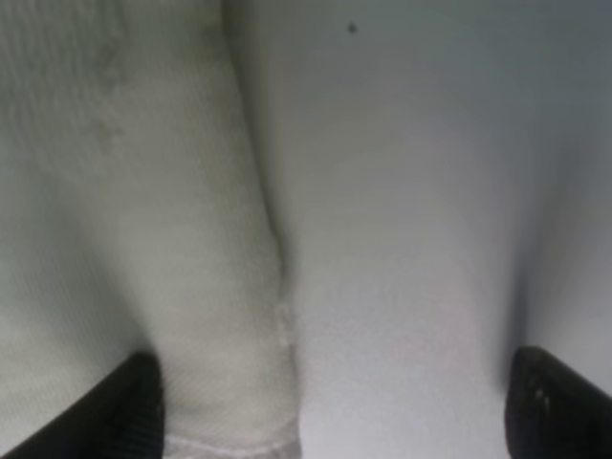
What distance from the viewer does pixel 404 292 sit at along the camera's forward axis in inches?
4.38

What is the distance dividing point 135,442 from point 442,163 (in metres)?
0.07

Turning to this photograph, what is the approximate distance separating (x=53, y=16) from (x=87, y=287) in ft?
0.15

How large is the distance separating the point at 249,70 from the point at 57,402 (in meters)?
0.07

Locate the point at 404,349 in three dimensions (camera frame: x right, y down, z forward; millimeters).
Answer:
(19, 24, 115)

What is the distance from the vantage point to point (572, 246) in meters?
0.11

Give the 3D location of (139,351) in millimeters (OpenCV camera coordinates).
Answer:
(-32, 24, 112)

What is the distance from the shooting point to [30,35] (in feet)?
0.30

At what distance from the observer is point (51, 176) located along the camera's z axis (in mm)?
100

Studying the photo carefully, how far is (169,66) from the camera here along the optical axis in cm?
9.4

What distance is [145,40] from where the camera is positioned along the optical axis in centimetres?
9.3

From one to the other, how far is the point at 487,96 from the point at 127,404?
0.08 metres

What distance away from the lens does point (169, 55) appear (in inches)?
3.69

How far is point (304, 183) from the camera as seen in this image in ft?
0.34

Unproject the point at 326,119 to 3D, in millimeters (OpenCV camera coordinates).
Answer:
(4, -19, 100)

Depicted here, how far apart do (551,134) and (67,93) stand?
0.08m

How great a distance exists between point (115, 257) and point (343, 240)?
0.04 meters

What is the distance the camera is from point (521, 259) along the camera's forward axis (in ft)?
0.36
